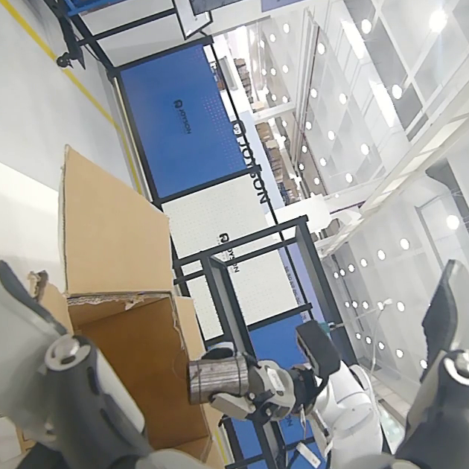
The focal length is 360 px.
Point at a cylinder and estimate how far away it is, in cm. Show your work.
Location: (209, 375)
Endpoints: (188, 382), (247, 377)
Span in pixels = √((247 − 188)² + (382 − 377)²) = 59 px
True span ≈ 7.0 cm
Distance = focal length × true span / span in pixels = 360 × 7.0 / 59 = 42.7 cm
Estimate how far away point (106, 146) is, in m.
2.96
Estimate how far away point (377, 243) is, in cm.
640.5
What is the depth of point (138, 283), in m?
0.41
